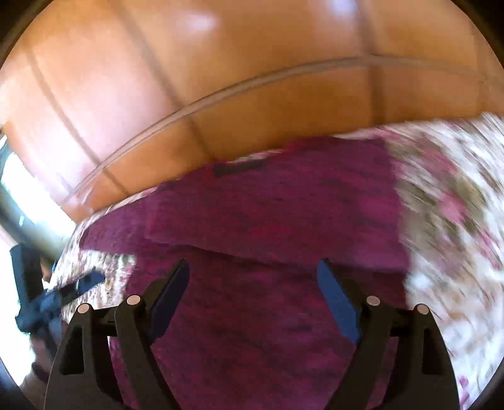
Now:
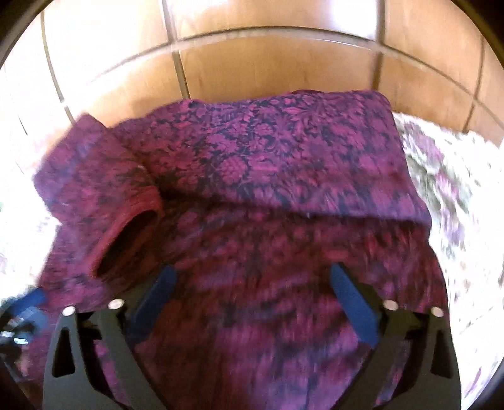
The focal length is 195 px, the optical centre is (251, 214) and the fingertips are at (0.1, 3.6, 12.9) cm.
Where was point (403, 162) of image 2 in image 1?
[393, 209]
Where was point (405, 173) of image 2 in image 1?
[394, 220]
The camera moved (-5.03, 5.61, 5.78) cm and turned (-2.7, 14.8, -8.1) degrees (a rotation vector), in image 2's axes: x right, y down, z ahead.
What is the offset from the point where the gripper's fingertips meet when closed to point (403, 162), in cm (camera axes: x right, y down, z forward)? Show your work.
Match in image 1: (393, 209)
Lens distortion: too large to triangulate
Depth ≈ 14.2 cm
Right of the camera ≈ 14.8 cm
Down from the camera ≈ -5.0 cm
From the fingertips = (right, down, depth) − fingertips = (14.8, -5.0, 14.2) − (0.1, 3.6, 12.9) = (14.7, -8.6, 1.3) cm
Between the fingers? no
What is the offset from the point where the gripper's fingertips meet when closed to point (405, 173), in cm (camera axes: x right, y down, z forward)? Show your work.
Match in image 1: (394, 220)
Lens distortion: too large to triangulate
Depth ≈ 13.7 cm
Right of the camera ≈ 14.5 cm
Down from the camera ≈ -3.8 cm
From the fingertips = (right, down, depth) − fingertips = (14.5, -3.8, 13.7) − (0.1, 3.6, 12.9) = (14.4, -7.4, 0.8) cm
Between the fingers? no
